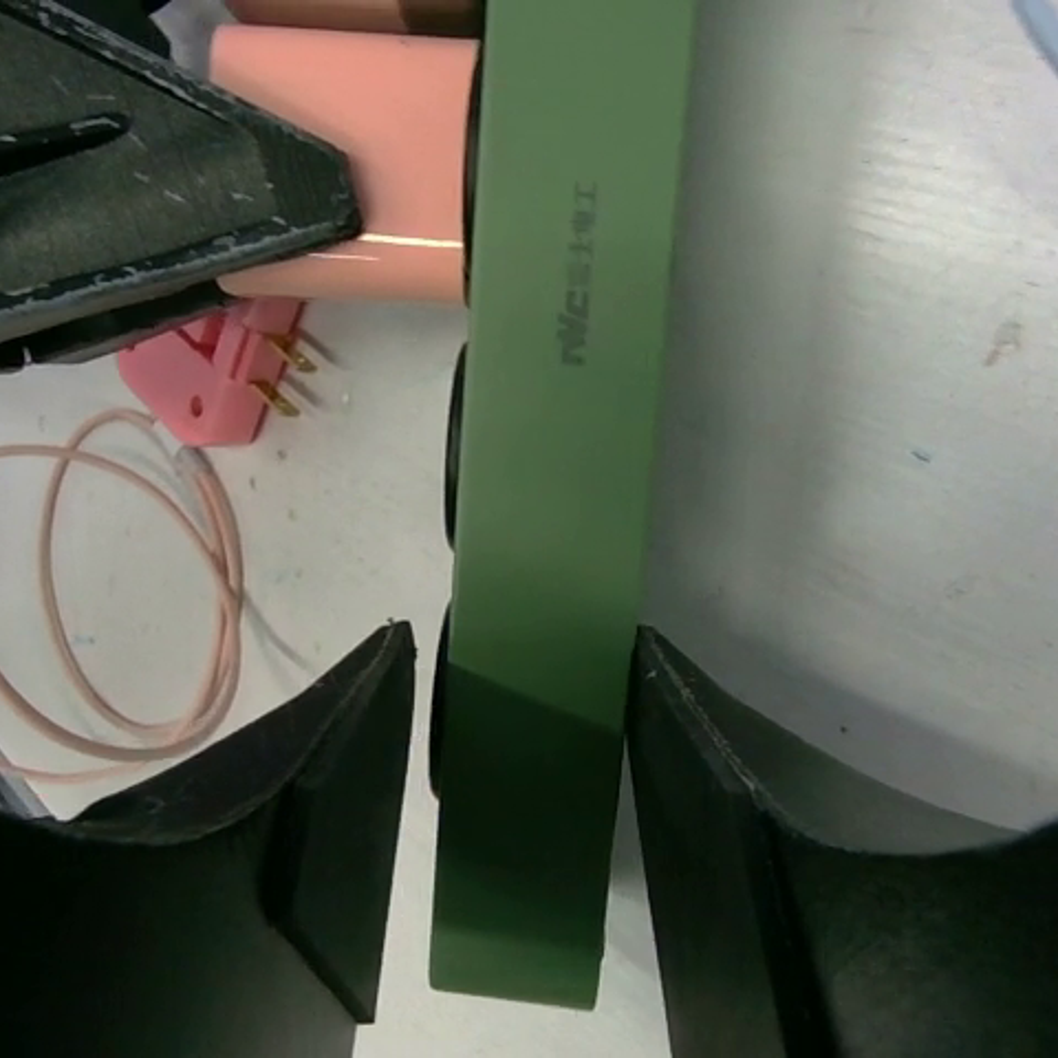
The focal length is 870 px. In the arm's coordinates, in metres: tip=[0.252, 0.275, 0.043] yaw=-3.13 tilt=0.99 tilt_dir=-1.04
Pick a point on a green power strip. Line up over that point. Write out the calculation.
Green power strip: at (583, 76)
Going straight down, the gripper lands at: (516, 647)
Offset right in the image ≈ 0.024 m
Offset up in the image ≈ 0.084 m
Image right, in the arm's axes = (cos(yaw), sin(yaw)) = (cos(-3.13), sin(-3.13)) = (-1.000, -0.012)
Image up, in the arm's axes = (-sin(yaw), cos(yaw)) = (0.012, -1.000)
Move = offset right × image right + offset up × image up = 0.024 × (-1.000, -0.012) + 0.084 × (0.012, -1.000) = (-0.023, -0.084) m
Target = tip + move = (0.252, 0.275) + (-0.023, -0.084) = (0.229, 0.191) m
Distance to move = √((-0.023)² + (-0.084)²) = 0.087 m
Lined up to begin with (within 0.02 m)? 0.087 ≥ 0.02, so no
